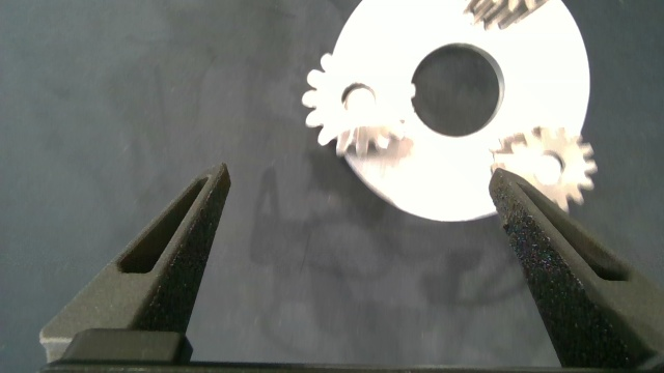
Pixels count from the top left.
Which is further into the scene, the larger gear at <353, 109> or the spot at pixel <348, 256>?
the spot at pixel <348, 256>
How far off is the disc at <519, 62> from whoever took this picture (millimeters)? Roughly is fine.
about 182 mm
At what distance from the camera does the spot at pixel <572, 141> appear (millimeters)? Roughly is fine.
about 159 mm
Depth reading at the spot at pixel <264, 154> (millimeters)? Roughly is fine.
about 195 mm
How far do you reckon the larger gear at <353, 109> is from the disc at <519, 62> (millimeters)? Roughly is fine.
about 101 mm
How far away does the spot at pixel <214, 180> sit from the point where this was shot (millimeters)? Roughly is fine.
about 110 mm
